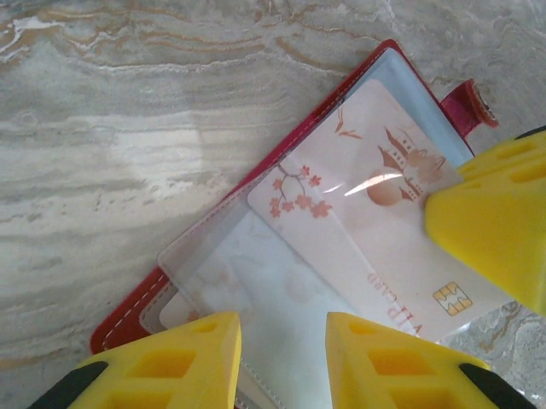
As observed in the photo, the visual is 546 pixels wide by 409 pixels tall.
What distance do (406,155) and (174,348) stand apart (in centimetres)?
8.5

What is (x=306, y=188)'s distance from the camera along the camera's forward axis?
10.9cm

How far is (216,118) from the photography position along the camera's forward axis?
0.11 metres

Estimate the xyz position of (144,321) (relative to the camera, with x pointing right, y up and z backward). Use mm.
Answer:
(-36, -32, -90)

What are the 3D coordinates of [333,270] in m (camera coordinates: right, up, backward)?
(0.019, -0.022, -0.112)

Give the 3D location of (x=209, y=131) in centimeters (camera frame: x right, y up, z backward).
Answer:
(-2.2, 2.4, -10.9)

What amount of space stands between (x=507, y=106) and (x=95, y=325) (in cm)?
23.4

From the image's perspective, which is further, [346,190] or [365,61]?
[365,61]

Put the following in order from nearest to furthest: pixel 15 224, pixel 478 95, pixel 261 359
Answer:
pixel 15 224 < pixel 261 359 < pixel 478 95

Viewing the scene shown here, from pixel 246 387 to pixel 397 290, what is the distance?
0.188ft

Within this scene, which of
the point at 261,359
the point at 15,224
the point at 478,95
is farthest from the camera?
the point at 478,95

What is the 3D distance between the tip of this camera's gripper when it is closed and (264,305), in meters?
0.01

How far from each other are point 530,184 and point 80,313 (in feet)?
0.39

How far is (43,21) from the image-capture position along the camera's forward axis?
3.62 inches

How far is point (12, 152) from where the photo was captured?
3.31 inches

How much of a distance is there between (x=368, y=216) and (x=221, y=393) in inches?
2.67

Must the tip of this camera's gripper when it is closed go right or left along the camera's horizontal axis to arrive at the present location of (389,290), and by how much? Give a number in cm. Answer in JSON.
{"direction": "right", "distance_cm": 3.6}

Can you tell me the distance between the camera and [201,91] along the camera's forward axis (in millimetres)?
110

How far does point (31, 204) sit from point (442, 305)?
124mm

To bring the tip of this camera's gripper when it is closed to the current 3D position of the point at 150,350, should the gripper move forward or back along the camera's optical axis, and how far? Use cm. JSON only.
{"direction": "back", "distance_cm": 2.4}

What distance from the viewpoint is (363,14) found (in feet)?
0.50

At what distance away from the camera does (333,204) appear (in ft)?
0.36

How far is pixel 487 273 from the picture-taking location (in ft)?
0.30

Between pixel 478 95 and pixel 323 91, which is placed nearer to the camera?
pixel 323 91

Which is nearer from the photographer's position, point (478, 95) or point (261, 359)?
point (261, 359)

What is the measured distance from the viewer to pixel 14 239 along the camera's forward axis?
8.1 cm

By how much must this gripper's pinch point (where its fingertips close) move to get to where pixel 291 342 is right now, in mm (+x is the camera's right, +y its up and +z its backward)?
(3, -9, -15)
